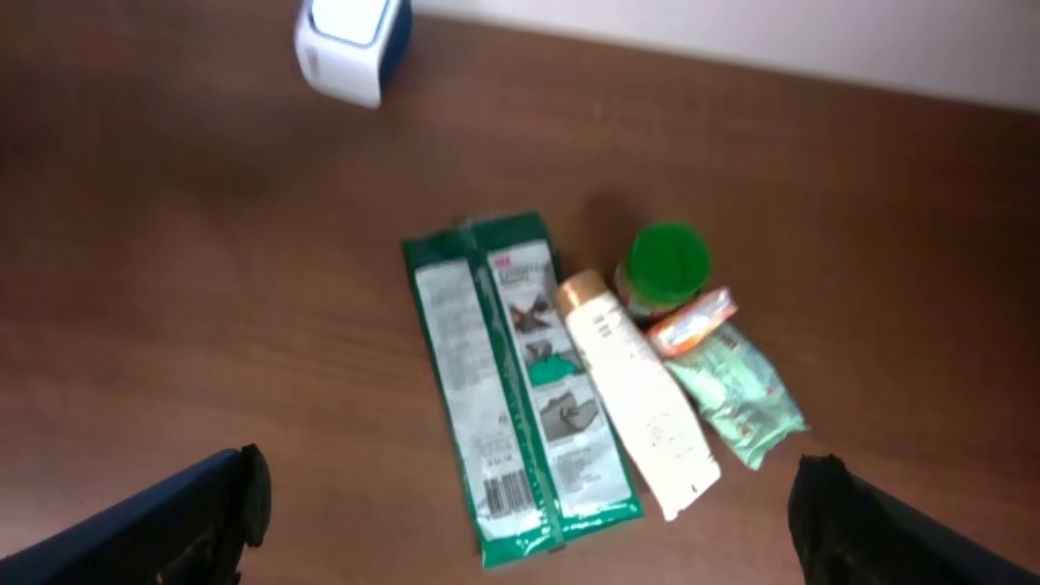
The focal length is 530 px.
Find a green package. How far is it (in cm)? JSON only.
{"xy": [546, 485], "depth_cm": 44.3}
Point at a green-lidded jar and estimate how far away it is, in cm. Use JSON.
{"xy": [662, 270], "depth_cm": 42.9}
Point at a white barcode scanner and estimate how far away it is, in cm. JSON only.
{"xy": [351, 31], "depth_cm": 51.4}
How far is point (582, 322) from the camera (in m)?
0.458
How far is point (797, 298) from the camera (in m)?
0.520
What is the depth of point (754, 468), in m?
0.431
